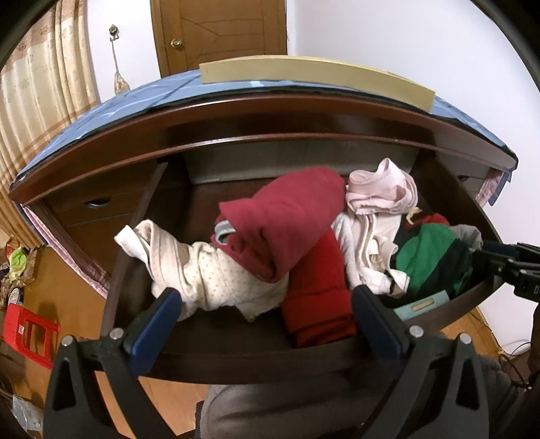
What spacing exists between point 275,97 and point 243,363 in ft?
0.679

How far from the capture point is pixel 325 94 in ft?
0.551

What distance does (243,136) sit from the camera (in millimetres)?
205

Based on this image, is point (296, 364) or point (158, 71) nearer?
point (296, 364)

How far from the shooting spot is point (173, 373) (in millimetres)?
89

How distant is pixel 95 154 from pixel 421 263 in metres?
0.368

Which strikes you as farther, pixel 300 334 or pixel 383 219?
pixel 383 219

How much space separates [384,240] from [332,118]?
13.7 centimetres

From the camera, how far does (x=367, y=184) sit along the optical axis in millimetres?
184

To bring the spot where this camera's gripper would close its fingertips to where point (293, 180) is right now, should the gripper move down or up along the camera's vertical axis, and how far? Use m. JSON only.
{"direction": "up", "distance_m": 0.081}

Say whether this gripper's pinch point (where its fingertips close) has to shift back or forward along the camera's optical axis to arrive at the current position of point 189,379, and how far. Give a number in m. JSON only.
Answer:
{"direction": "back", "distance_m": 0.042}

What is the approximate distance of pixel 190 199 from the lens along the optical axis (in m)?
0.290

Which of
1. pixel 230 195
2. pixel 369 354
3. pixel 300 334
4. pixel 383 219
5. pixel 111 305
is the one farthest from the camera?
pixel 230 195

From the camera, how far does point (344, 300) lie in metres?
0.152

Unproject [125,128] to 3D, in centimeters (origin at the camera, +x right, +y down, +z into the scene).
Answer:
(-14.5, -10.7, 16.0)

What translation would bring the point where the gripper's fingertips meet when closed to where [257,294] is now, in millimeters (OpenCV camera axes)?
(-5, 15, 23)

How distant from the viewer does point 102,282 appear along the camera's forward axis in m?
0.472

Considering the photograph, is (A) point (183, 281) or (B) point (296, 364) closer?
(B) point (296, 364)

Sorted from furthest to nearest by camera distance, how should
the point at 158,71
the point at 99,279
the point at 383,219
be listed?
1. the point at 158,71
2. the point at 99,279
3. the point at 383,219

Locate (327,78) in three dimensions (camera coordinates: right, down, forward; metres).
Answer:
(0.076, -0.181, 0.188)

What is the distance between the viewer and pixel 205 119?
0.174 meters

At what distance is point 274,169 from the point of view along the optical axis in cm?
30.2

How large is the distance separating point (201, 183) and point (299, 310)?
0.244 metres

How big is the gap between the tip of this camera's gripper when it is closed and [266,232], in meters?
0.035

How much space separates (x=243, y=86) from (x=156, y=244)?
0.556ft

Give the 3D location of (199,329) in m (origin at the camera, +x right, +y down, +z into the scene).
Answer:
(-0.062, 0.095, 0.176)

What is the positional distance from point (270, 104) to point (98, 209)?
0.351 metres
